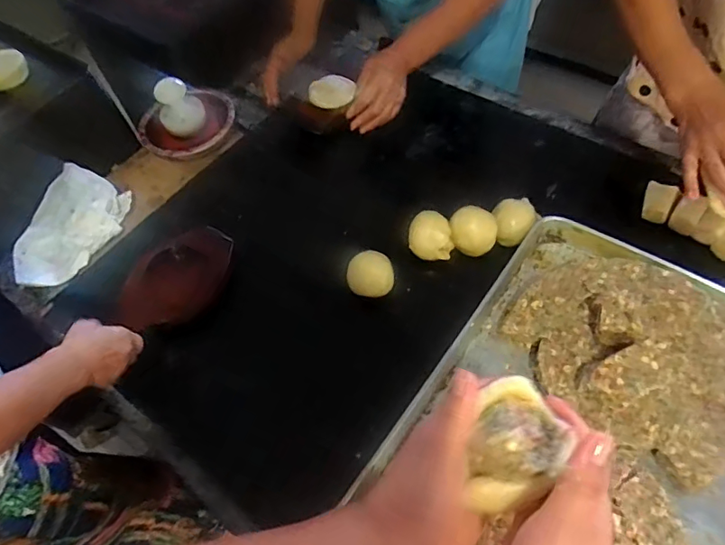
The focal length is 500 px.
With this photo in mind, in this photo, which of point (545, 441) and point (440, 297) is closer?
point (545, 441)

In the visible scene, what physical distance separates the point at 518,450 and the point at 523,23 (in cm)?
100.9

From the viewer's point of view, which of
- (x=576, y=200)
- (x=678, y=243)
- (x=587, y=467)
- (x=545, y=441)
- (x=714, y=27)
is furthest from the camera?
(x=576, y=200)

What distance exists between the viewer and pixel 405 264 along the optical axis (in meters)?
0.818

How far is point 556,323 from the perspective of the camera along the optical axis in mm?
685

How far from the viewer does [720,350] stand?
63.6cm

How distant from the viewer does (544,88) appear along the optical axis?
92.01 inches

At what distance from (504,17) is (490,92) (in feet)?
0.509

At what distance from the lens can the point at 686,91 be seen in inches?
24.90

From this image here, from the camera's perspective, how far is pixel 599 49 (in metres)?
2.008

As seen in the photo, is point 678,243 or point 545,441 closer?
point 545,441

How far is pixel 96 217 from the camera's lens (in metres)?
0.884

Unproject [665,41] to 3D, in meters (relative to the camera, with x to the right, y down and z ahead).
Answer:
(0.393, -0.299, 0.649)

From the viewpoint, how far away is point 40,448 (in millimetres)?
721

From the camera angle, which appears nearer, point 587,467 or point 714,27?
point 587,467

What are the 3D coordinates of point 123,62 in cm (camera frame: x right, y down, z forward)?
(-59.5, -52.3, 124.8)

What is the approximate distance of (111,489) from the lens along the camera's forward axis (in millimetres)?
758

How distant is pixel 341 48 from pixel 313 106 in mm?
235

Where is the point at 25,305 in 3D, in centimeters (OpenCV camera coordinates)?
(-57.4, 5.6, 85.4)

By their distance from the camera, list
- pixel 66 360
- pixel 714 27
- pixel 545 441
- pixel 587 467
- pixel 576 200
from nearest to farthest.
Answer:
pixel 587 467 → pixel 545 441 → pixel 66 360 → pixel 714 27 → pixel 576 200

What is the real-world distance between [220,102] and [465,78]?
518mm

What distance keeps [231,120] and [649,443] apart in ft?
2.915

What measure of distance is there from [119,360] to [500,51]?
3.162 ft
